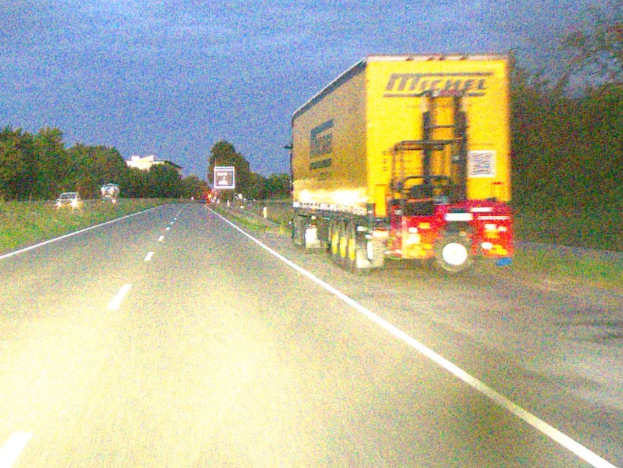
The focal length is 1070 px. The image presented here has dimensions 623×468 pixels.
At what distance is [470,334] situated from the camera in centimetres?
1259

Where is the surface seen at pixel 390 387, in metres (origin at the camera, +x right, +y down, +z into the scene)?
(0.64, 1.20, 8.98)

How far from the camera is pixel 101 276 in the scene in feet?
65.3

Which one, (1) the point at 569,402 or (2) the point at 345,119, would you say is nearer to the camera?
(1) the point at 569,402

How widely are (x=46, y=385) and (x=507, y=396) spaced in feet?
12.0

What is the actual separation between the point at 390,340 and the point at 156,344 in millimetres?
2583

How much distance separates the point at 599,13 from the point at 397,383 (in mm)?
37034

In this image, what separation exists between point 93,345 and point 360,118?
10.7 meters

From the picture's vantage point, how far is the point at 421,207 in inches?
724

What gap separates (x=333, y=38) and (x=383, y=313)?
21.2 ft

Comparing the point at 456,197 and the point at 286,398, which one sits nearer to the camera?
the point at 286,398

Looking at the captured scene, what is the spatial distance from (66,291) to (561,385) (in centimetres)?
953

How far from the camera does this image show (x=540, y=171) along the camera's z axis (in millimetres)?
44753

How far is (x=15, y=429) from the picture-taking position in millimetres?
6830

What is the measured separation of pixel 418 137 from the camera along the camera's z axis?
64.1 ft

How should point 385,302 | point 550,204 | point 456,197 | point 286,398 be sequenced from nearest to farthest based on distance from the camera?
point 286,398
point 385,302
point 456,197
point 550,204

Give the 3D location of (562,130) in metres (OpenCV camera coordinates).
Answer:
(10.14, -4.00, 44.24)

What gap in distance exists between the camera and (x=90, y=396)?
806 centimetres

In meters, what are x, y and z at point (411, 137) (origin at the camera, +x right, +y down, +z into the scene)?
(1.80, -1.68, 19.54)

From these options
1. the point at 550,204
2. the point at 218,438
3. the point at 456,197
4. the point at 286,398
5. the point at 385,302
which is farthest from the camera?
the point at 550,204

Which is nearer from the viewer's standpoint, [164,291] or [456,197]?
[164,291]

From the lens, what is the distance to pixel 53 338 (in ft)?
36.7

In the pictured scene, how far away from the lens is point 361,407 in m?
7.97
